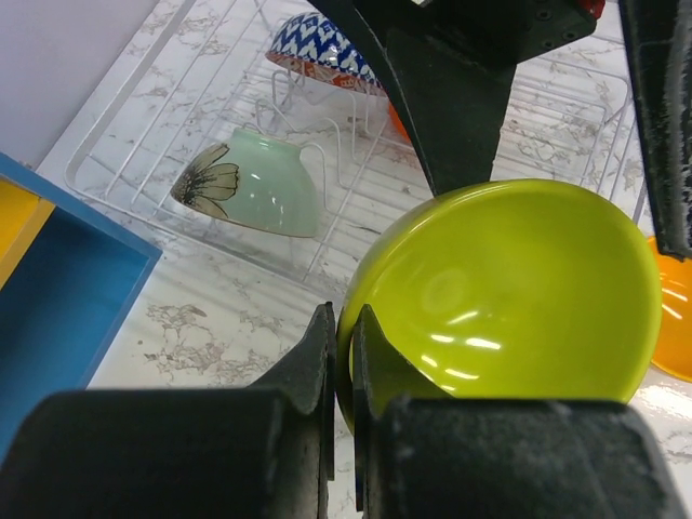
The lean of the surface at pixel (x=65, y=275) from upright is 90 deg.
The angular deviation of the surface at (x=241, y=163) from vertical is 75 deg.
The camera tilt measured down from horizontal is 72 deg.
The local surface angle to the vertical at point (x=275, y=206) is 50 deg.
